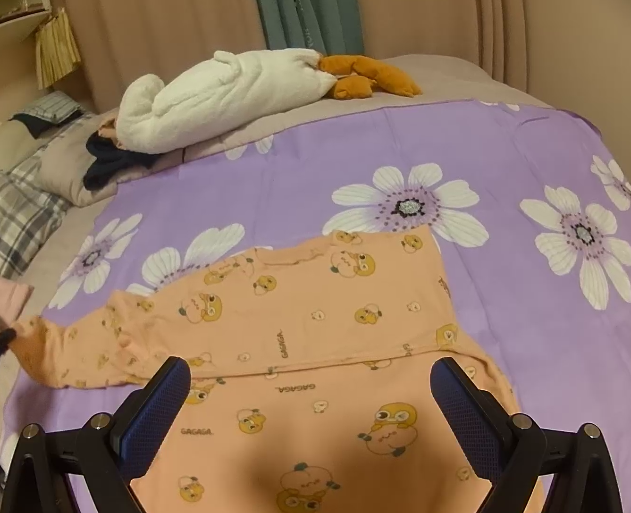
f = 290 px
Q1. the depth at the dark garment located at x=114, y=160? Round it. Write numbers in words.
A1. sixty centimetres

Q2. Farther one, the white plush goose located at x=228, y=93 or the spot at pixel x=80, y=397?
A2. the white plush goose located at x=228, y=93

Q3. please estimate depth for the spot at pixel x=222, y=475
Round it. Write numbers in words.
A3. eighteen centimetres

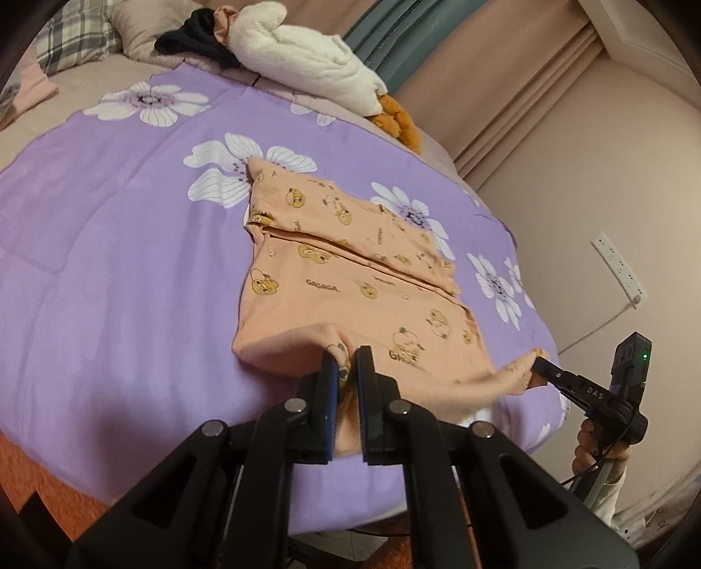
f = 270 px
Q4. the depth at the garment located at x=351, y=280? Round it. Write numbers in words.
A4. twenty-eight centimetres

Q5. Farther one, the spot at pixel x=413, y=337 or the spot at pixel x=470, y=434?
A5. the spot at pixel x=413, y=337

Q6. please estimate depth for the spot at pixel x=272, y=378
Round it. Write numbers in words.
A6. seventeen centimetres

